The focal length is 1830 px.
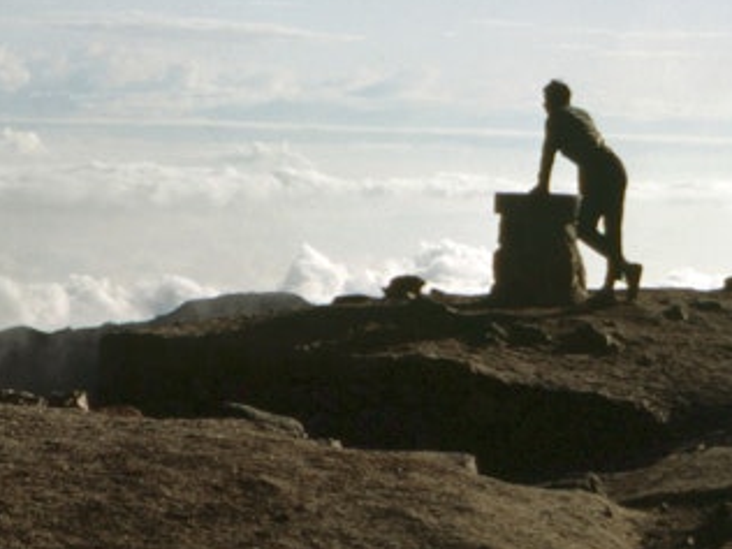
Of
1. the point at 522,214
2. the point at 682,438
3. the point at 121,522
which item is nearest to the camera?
the point at 121,522

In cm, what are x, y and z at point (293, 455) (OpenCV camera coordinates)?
(-45, 110, 1116)

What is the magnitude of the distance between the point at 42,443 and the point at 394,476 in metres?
2.12

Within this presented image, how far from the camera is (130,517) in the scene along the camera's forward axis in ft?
31.2

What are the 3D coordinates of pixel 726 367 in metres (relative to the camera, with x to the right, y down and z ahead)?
(3.42, 0.88, 17.58)

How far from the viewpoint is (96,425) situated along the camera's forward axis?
11.7 meters

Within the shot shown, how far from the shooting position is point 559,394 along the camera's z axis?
16.3 metres

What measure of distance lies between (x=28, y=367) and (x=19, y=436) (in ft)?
77.0

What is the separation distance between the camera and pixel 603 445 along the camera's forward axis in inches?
634

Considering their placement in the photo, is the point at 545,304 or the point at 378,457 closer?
the point at 378,457

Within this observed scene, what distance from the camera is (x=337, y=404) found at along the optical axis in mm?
16799

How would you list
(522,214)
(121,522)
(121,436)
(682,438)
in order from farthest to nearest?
(522,214), (682,438), (121,436), (121,522)

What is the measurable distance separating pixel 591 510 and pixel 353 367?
568cm

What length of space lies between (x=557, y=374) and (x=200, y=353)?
12.3ft

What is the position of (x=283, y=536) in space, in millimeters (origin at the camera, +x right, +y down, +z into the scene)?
(-428, 1361, 9513)

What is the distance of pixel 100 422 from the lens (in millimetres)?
11807

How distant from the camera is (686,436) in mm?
15837

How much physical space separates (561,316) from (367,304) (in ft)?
6.98

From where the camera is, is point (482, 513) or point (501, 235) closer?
point (482, 513)

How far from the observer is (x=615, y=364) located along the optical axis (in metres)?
17.3

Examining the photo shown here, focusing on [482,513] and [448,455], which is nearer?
[482,513]

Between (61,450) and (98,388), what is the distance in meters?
8.65

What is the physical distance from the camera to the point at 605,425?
16.2m
